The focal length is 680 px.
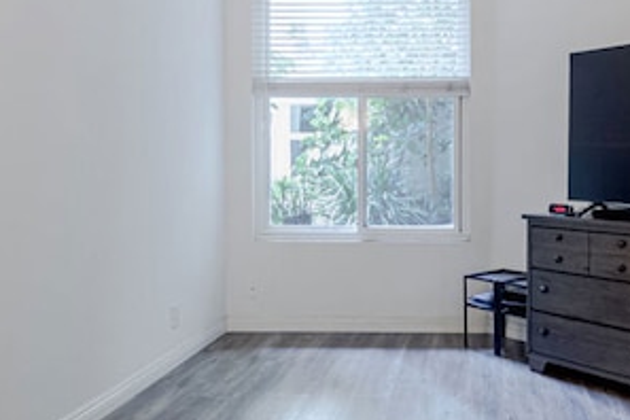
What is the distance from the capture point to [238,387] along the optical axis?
3714 mm

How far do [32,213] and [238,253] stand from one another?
85.5 inches

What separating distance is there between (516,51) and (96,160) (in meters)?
2.65

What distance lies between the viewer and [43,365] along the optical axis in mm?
2934

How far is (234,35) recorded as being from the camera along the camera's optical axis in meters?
4.88

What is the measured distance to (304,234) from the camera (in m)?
4.91

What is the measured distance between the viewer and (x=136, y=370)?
12.1ft

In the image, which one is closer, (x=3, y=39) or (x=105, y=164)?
(x=3, y=39)

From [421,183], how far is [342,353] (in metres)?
1.31

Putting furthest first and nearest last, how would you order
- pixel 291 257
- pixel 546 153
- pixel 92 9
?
pixel 291 257, pixel 546 153, pixel 92 9

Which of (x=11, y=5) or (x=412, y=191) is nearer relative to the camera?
(x=11, y=5)

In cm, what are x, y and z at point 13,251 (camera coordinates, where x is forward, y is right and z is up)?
(276, -109, -15)

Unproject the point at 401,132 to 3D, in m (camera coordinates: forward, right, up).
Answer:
(4.74, 0.63, 0.55)

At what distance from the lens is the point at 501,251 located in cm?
448

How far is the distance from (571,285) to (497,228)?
1.09 meters

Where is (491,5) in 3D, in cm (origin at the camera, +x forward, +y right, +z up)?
(448, 121, 140)

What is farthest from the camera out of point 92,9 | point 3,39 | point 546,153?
point 546,153

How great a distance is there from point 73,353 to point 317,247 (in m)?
2.03

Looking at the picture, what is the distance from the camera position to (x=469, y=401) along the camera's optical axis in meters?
3.26

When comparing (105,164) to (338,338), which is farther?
(338,338)

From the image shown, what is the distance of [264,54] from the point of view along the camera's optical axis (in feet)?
16.0

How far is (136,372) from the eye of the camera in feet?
12.1

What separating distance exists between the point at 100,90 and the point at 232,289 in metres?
2.02
